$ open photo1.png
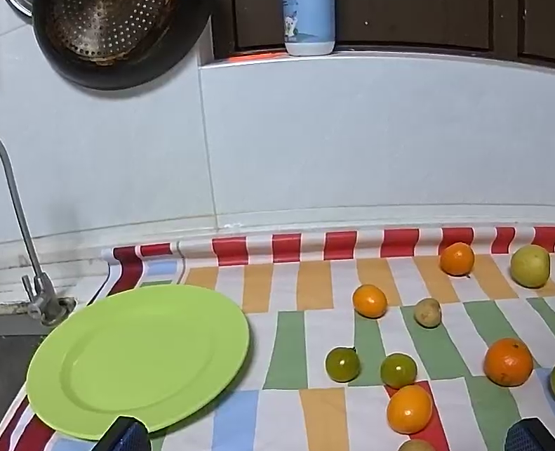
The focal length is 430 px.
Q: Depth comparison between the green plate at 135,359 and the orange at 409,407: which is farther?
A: The green plate
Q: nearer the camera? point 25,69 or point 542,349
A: Point 542,349
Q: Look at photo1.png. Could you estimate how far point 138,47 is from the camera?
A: 0.429 metres
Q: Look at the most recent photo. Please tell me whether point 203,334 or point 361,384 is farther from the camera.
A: Point 203,334
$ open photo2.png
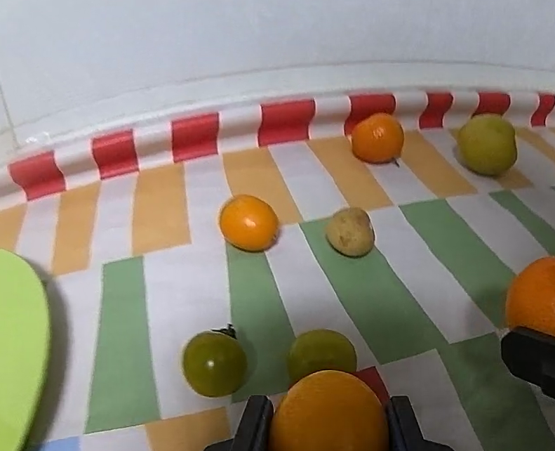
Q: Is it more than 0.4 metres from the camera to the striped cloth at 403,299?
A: No
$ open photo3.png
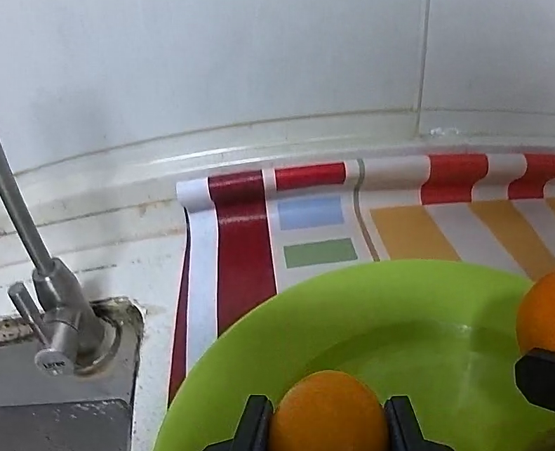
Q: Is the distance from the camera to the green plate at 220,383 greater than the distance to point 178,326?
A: No
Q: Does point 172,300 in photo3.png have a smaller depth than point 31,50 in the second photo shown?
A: Yes
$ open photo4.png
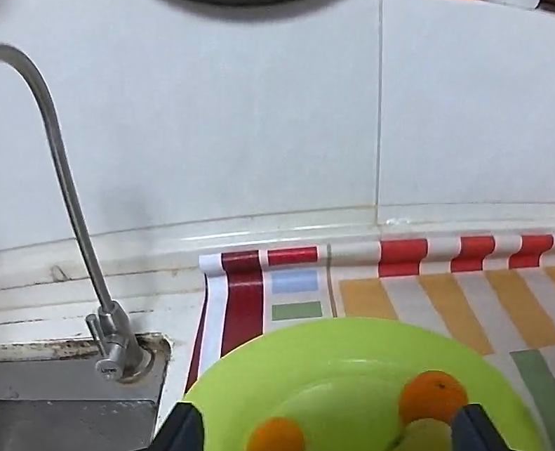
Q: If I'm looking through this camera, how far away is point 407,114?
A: 0.335 metres
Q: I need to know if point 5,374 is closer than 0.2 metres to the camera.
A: No
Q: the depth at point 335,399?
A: 0.258 metres
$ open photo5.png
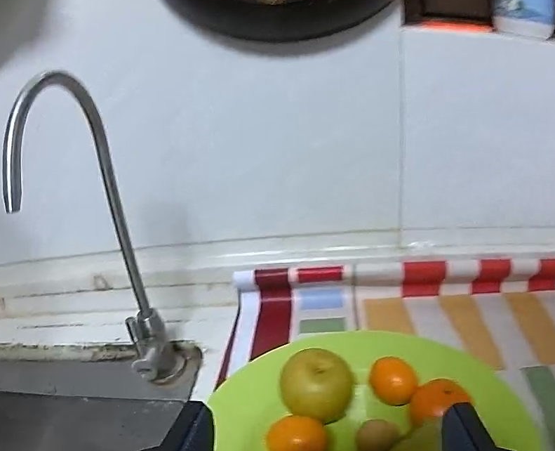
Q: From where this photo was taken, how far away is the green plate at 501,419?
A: 0.228 metres
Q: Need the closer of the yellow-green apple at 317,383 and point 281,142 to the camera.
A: The yellow-green apple at 317,383
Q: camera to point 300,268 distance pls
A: 0.388 metres
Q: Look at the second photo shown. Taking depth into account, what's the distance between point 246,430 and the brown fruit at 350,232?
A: 0.155 metres
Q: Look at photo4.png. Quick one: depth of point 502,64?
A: 0.310 metres
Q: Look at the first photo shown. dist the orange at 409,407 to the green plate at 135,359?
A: 0.252 metres
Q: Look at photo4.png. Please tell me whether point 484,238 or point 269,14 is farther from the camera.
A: Point 484,238
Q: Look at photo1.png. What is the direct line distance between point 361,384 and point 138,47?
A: 0.407 metres
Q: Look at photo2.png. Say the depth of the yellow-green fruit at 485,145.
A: 0.300 metres
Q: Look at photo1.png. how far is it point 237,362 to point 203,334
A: 0.069 metres
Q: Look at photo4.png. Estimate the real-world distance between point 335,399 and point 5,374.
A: 0.306 metres
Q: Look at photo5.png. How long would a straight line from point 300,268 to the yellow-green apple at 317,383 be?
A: 0.152 metres
